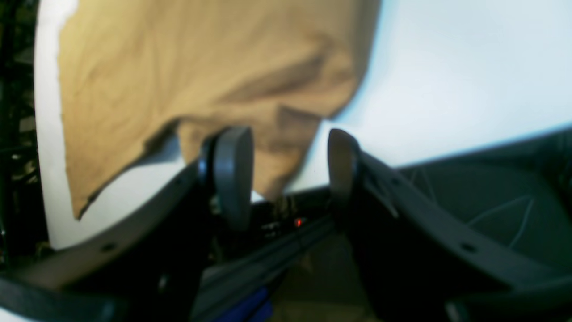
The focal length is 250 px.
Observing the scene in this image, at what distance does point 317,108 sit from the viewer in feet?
0.557

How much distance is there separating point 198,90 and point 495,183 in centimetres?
24.2

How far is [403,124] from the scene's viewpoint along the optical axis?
0.150 metres

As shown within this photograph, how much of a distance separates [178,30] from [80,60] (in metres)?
0.320

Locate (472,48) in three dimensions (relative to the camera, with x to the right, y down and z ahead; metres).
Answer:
(0.101, -0.062, 0.132)

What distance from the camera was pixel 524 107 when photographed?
0.120 meters

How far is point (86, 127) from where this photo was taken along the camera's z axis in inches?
17.22

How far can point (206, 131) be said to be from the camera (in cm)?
21.8

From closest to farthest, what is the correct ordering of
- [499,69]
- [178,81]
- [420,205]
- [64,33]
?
[420,205] < [499,69] < [178,81] < [64,33]

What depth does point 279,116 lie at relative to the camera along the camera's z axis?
0.592 feet

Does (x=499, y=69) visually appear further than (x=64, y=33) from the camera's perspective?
No

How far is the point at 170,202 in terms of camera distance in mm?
71

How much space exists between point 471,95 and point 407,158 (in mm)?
46

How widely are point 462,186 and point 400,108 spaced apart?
5.6cm

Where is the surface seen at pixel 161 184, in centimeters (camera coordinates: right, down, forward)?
(-15.3, 2.8, 29.8)

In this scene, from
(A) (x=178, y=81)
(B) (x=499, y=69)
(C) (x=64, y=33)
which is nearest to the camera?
(B) (x=499, y=69)

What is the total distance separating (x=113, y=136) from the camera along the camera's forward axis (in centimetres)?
36.7

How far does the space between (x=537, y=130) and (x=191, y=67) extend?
271 mm

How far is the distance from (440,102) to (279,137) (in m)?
0.106

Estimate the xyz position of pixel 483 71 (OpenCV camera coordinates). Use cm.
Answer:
(10.5, -4.8, 13.0)

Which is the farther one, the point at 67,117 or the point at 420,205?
the point at 67,117

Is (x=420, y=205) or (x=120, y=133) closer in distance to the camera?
(x=420, y=205)

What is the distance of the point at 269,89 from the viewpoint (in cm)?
18.3
